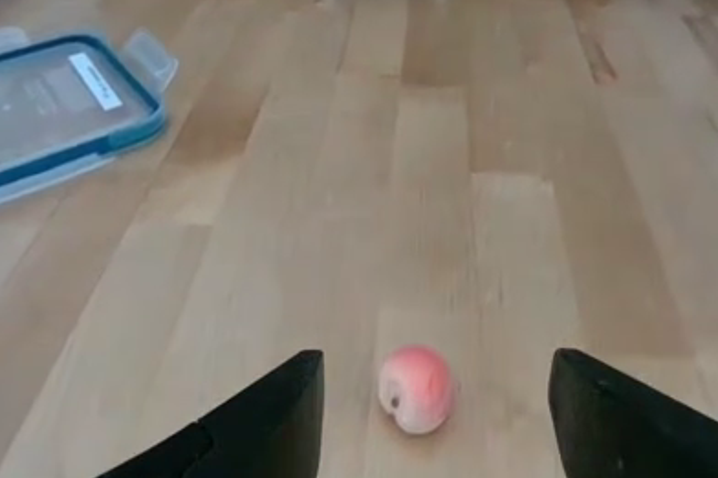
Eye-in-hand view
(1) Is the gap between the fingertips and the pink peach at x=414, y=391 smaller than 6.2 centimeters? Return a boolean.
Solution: false
